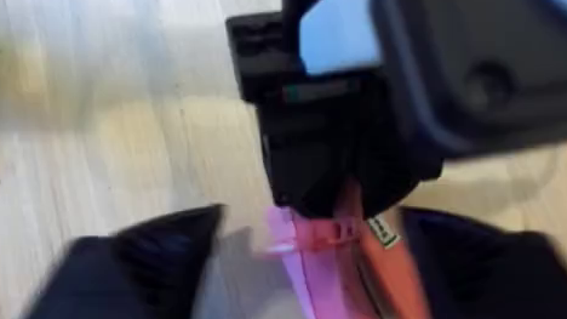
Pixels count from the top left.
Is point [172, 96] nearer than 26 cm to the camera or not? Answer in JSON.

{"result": false}

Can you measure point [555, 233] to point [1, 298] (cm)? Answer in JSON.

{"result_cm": 40.4}

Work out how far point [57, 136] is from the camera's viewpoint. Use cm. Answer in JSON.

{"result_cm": 33.6}

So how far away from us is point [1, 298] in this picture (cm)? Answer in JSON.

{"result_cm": 31.7}

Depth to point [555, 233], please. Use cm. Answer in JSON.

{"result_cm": 32.2}

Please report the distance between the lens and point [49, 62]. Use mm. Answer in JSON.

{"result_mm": 345}

